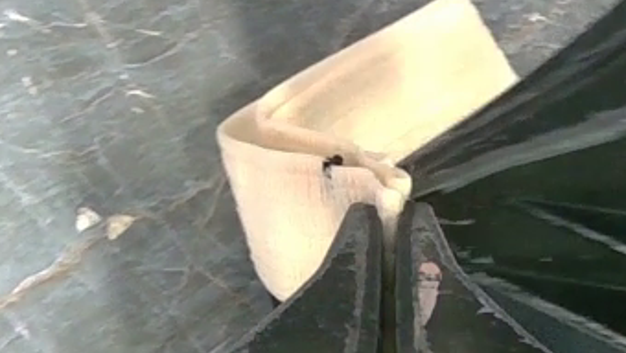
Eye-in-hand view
In the comparison between the point at (151, 87) and the point at (527, 48), the closer to the camera is the point at (151, 87).
Along the camera's viewing axis, the point at (120, 131) is 19cm out.
As the crow flies, the point at (527, 48) to the point at (151, 87) is 11cm.
